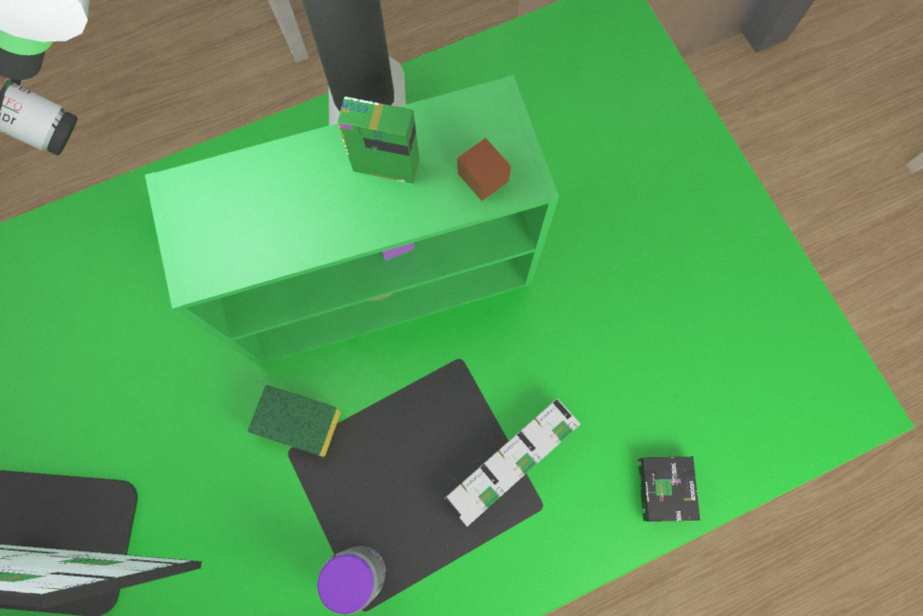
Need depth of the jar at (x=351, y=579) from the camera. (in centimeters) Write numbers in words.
Seventy-nine centimetres

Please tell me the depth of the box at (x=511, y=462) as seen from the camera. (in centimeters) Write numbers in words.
Ninety-one centimetres

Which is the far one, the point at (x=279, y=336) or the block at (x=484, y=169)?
The point at (x=279, y=336)

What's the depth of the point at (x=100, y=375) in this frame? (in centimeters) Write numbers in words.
Ninety-eight centimetres

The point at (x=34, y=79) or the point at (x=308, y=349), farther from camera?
The point at (x=34, y=79)

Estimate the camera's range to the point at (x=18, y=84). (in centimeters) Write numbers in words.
Eighty-seven centimetres

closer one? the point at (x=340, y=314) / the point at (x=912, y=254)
The point at (x=340, y=314)

